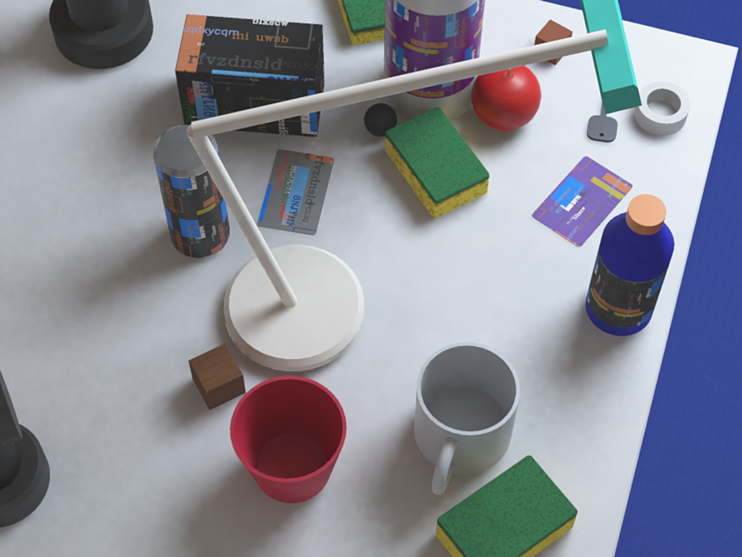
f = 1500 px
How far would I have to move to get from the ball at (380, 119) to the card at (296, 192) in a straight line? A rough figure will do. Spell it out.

Ten centimetres

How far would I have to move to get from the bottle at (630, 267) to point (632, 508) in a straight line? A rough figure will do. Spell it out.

Eighty centimetres

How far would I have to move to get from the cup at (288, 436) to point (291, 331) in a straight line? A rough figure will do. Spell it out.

Nine centimetres

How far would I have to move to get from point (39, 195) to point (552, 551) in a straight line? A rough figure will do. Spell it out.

Fifty-six centimetres

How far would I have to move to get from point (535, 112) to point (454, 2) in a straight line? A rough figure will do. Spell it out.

Sixteen centimetres

